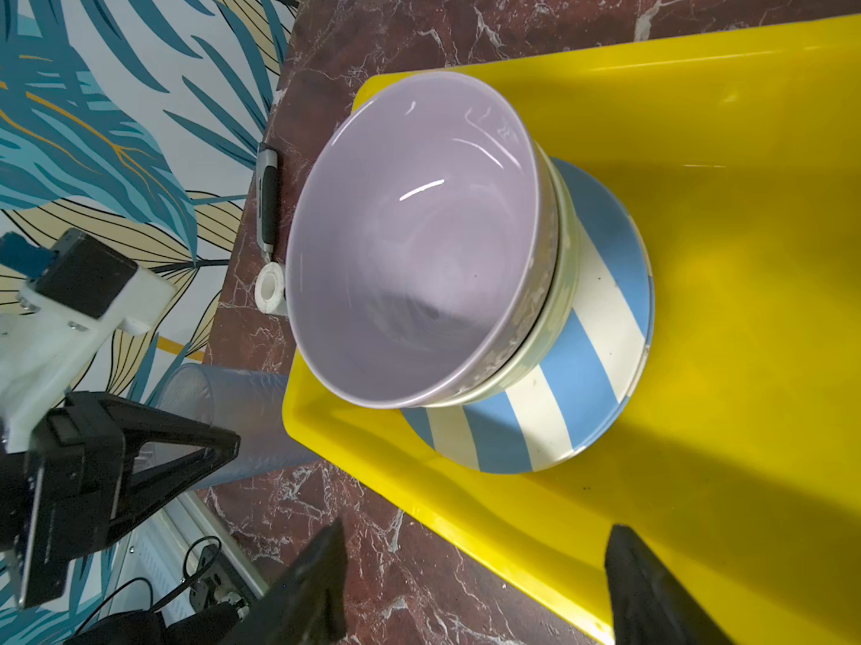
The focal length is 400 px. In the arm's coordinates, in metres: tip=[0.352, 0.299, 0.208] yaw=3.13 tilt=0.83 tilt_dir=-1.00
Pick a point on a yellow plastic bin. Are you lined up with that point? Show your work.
Yellow plastic bin: pixel (823, 455)
Going straight down, the gripper lands at: (620, 456)
Gap right in the image: about 0.100 m
Gap up in the image: about 0.005 m
Image right, in the arm's axes = (cos(yaw), sin(yaw)) = (cos(3.13), sin(3.13)) = (-1.000, 0.012)
Image up, in the arm's axes = (-sin(yaw), cos(yaw)) = (-0.012, -1.000)
Move = gap right * image right + gap up * image up = 0.100 * (-1.000, 0.012) + 0.005 * (-0.012, -1.000) = (-0.100, -0.004) m
New position = tip + move = (0.352, 0.299) + (-0.100, -0.004) = (0.252, 0.295) m
Length of the move = sqrt((-0.100)^2 + (-0.004)^2) = 0.100 m
Lined up (within 0.02 m)? 0.100 >= 0.02, so no
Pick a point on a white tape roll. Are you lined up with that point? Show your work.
White tape roll: pixel (270, 281)
Going straight down, the gripper lands at: (620, 456)
Gap right in the image: about -0.358 m
Gap up in the image: about 0.156 m
Image right, in the arm's axes = (cos(yaw), sin(yaw)) = (cos(3.13), sin(3.13)) = (-1.000, 0.012)
Image up, in the arm's axes = (-sin(yaw), cos(yaw)) = (-0.012, -1.000)
Move = gap right * image right + gap up * image up = -0.358 * (-1.000, 0.012) + 0.156 * (-0.012, -1.000) = (0.356, -0.160) m
New position = tip + move = (0.352, 0.299) + (0.356, -0.160) = (0.708, 0.139) m
Length of the move = sqrt(0.356^2 + (-0.160)^2) = 0.390 m
Lined up (within 0.02 m)? 0.390 >= 0.02, so no
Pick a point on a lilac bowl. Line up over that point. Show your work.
Lilac bowl: pixel (420, 258)
Going straight down, the gripper lands at: (620, 456)
Gap right in the image: about -0.093 m
Gap up in the image: about 0.112 m
Image right, in the arm's axes = (cos(yaw), sin(yaw)) = (cos(3.13), sin(3.13)) = (-1.000, 0.012)
Image up, in the arm's axes = (-sin(yaw), cos(yaw)) = (-0.012, -1.000)
Move = gap right * image right + gap up * image up = -0.093 * (-1.000, 0.012) + 0.112 * (-0.012, -1.000) = (0.092, -0.113) m
New position = tip + move = (0.352, 0.299) + (0.092, -0.113) = (0.444, 0.186) m
Length of the move = sqrt(0.092^2 + (-0.113)^2) = 0.146 m
Already lined up (within 0.02 m)? 0.146 >= 0.02, so no
